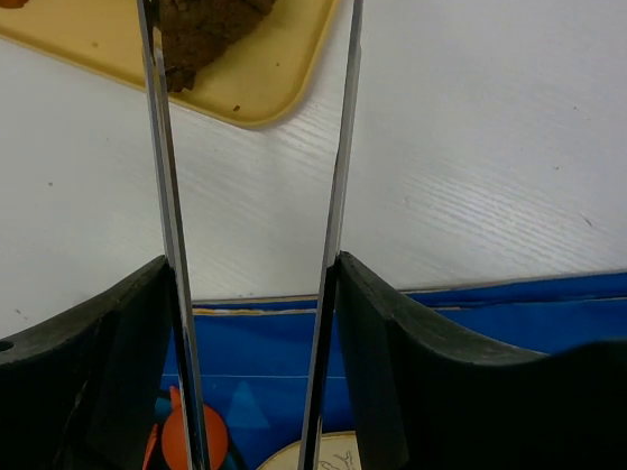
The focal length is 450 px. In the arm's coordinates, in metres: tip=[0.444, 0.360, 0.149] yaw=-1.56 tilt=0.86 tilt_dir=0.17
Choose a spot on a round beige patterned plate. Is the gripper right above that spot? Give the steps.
Round beige patterned plate: pixel (339, 447)
Where the gripper would land: (297, 232)
Error right in the image ≈ 0.024 m
Error up in the image ≈ -0.119 m
Image right, in the arm's axes = (cos(yaw), sin(yaw)) = (cos(-1.56), sin(-1.56)) = (0.011, -1.000)
Image up, in the arm's axes = (-sin(yaw), cos(yaw)) = (1.000, 0.011)
Move = error right × image right + error up × image up = 0.024 × (0.011, -1.000) + (-0.119) × (1.000, 0.011) = (-0.119, -0.025) m
Target = tip + move = (0.444, 0.360) + (-0.119, -0.025) = (0.325, 0.335) m
Distance to move = √((-0.119)² + (-0.025)²) = 0.122 m
Lined up (within 0.02 m)? 0.122 ≥ 0.02, so no
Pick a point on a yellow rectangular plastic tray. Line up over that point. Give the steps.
Yellow rectangular plastic tray: pixel (74, 21)
Where the gripper would land: (297, 232)
Error right in the image ≈ -0.134 m
Error up in the image ≈ 0.128 m
Image right, in the arm's axes = (cos(yaw), sin(yaw)) = (cos(-1.56), sin(-1.56)) = (0.011, -1.000)
Image up, in the arm's axes = (-sin(yaw), cos(yaw)) = (1.000, 0.011)
Move = error right × image right + error up × image up = -0.134 × (0.011, -1.000) + 0.128 × (1.000, 0.011) = (0.127, 0.135) m
Target = tip + move = (0.444, 0.360) + (0.127, 0.135) = (0.571, 0.495) m
Distance to move = √(0.127² + 0.135²) = 0.185 m
Lined up before the move (within 0.02 m)? 0.185 ≥ 0.02, so no
